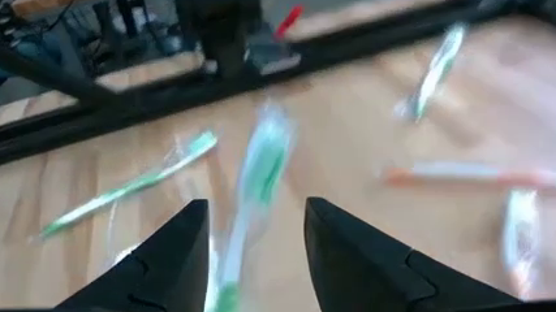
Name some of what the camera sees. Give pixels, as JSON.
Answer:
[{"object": "green-and-white toothbrush", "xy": [246, 212]}]

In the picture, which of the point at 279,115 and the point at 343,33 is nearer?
the point at 279,115

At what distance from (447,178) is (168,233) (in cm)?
30.9

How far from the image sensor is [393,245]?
84 mm

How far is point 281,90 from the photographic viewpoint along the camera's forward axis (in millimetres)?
510

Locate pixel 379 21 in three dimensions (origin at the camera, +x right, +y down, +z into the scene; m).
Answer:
(0.133, -0.179, 0.582)

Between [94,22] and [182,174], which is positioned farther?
[94,22]

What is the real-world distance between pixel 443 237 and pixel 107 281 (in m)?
0.283

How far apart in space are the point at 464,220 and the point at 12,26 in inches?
61.72

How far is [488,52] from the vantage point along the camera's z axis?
50.3cm

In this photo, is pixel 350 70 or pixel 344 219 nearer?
pixel 344 219

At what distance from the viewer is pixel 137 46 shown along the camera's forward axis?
255.2 centimetres

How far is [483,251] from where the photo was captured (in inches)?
11.60

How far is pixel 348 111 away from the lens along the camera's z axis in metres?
0.451

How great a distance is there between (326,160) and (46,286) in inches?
10.19

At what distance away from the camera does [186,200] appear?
37.6 centimetres

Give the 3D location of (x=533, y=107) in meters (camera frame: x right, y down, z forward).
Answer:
(0.227, -0.044, 0.410)

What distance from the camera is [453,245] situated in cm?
30.1
